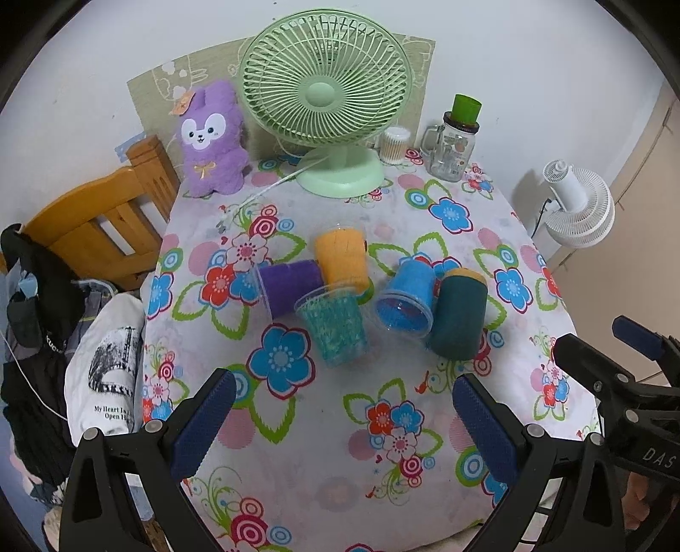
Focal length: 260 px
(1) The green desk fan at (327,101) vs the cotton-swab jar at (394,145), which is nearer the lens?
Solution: The green desk fan sits closer.
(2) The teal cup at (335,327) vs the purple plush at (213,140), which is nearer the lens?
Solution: The teal cup sits closer.
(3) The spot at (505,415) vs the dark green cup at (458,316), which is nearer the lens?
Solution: The spot at (505,415) sits closer.
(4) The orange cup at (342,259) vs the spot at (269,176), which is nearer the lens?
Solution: The orange cup at (342,259) sits closer.
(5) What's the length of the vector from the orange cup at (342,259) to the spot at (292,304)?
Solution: The distance is about 8.1cm.
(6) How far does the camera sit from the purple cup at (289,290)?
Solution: 28.9cm from the camera.
